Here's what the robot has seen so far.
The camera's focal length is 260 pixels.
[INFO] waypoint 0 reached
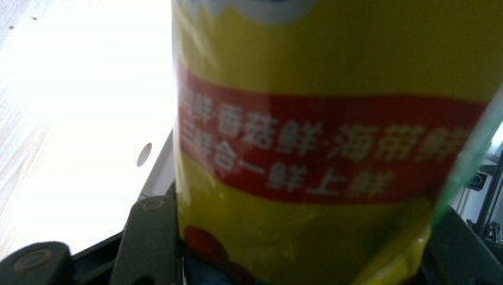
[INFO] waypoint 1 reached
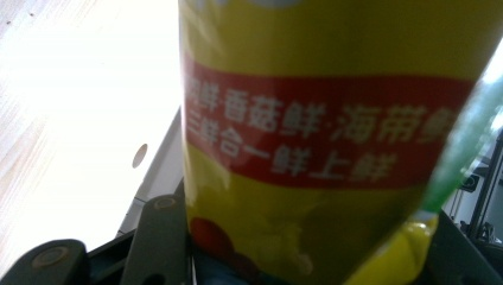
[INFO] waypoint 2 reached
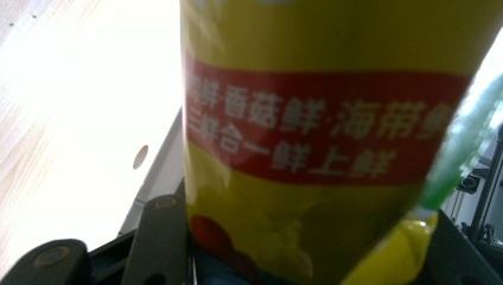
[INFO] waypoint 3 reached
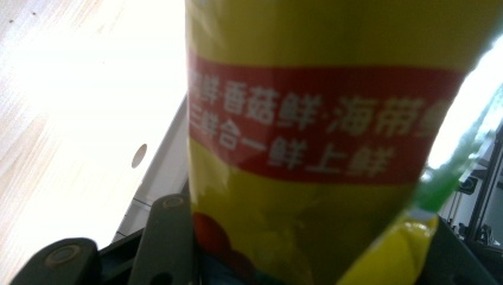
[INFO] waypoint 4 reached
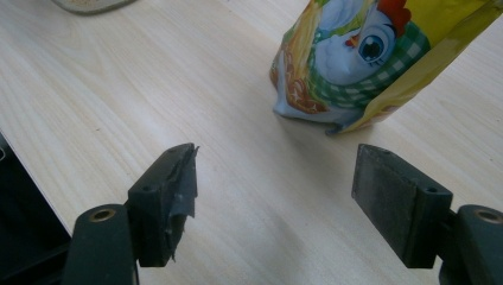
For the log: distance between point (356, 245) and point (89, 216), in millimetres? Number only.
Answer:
131
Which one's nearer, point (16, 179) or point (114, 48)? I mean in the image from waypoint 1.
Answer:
point (16, 179)
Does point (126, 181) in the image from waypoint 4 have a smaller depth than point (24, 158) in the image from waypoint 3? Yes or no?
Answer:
Yes.
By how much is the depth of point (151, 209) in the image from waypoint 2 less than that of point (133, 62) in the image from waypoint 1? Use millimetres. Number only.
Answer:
246
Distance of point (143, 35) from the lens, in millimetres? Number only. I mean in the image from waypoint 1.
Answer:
317
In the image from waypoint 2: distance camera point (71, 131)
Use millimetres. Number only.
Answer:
265
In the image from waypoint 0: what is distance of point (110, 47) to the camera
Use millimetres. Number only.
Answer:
262
